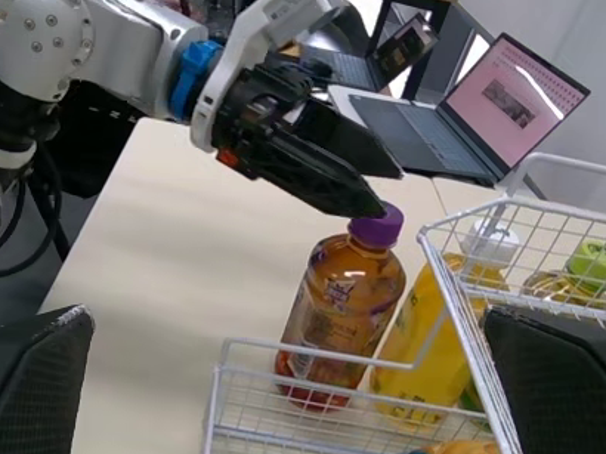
Prompt: When you look at this photo, can you tell me which of the two, the point at <40, 126> or the point at <219, 280>, is positioned farther away from the camera that took it?
Response: The point at <219, 280>.

Prompt: Give me the range from the camera to the point at <494, 237>. A rough figure will do.
Response: Roughly 347mm.

Prompt: How far away does the point at <302, 135> sit from the point where this was shot? A rough figure will do.
Response: Roughly 359mm.

Prompt: Is the distance from the camera to the point at <281, 98> greater than the distance to the point at <364, 98>?
Response: No.

